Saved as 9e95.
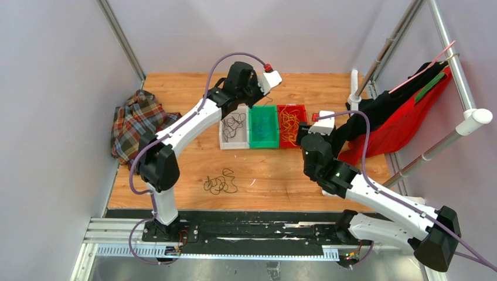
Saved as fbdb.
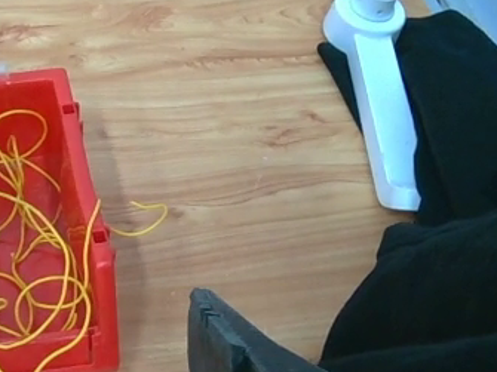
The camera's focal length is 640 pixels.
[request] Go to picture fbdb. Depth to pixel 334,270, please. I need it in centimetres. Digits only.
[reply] 44.0
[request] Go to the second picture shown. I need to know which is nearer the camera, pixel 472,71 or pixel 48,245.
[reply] pixel 48,245
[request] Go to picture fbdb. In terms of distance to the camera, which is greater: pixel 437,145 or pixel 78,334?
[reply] pixel 437,145
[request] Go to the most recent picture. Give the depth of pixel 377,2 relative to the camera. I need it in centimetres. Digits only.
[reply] 53.3
